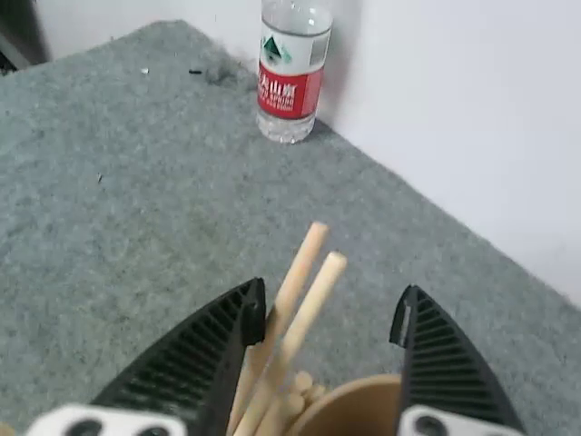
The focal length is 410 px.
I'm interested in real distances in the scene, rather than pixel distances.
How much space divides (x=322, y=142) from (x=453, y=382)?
42.2cm

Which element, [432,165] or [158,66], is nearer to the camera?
[432,165]

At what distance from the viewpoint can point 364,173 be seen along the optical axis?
1.526 ft

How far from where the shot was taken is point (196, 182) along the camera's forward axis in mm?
438

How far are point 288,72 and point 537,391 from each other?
356 millimetres

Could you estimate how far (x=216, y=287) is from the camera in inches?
14.20

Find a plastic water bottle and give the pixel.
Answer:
(290, 76)

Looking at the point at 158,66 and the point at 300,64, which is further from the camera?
the point at 158,66

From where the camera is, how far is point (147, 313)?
0.343 m

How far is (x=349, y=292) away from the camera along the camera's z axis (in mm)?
369

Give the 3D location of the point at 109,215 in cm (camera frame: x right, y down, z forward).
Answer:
(-18.5, -0.3, 40.2)

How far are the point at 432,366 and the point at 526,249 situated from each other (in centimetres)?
35.3

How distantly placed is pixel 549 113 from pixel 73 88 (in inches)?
20.63

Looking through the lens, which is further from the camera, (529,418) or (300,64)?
(300,64)

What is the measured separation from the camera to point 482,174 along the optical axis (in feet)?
1.288

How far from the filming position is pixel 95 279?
0.359 m

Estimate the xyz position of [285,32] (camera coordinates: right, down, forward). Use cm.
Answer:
(-1.2, -17.3, 38.1)

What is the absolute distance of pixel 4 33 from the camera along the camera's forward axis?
1310 mm
